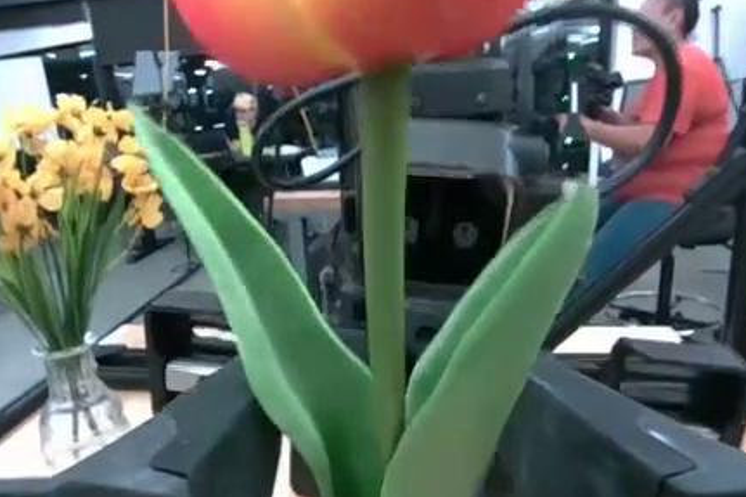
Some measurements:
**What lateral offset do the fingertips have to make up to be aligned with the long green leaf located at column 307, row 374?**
0.6 inches left

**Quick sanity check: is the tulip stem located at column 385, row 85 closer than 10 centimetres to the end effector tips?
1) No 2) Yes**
2

